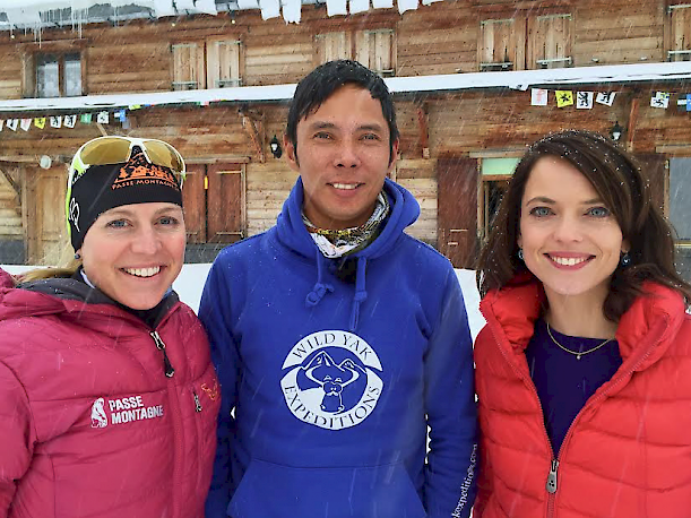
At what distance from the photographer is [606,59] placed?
37.5 feet

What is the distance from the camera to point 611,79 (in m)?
10.3

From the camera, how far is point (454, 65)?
1213cm

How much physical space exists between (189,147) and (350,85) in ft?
39.3

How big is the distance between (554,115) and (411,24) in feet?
12.0

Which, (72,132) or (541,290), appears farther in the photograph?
(72,132)

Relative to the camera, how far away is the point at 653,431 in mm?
1747

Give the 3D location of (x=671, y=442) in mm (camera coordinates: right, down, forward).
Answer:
(997, 562, 1735)

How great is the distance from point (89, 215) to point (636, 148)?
11.8 meters

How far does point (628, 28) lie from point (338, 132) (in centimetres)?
1158

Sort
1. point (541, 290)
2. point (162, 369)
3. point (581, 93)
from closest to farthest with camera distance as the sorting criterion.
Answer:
point (162, 369) < point (541, 290) < point (581, 93)

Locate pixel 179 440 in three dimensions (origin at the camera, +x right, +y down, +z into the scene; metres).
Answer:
(-0.54, 0.59, 1.84)

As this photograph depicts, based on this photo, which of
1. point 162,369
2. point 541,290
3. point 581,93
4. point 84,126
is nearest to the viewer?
point 162,369

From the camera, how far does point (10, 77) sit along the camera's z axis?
14.2 meters

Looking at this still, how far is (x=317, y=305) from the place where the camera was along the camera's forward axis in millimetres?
2064

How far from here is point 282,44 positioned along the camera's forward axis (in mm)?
12907

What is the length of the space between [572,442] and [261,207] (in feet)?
38.5

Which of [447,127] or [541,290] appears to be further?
[447,127]

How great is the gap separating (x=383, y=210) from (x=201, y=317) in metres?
0.86

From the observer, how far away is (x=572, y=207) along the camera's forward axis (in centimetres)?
194

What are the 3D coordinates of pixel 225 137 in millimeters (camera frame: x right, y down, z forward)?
(-2792, -2831, 13142)

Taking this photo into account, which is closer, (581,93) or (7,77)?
(581,93)

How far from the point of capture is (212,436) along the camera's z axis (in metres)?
2.00
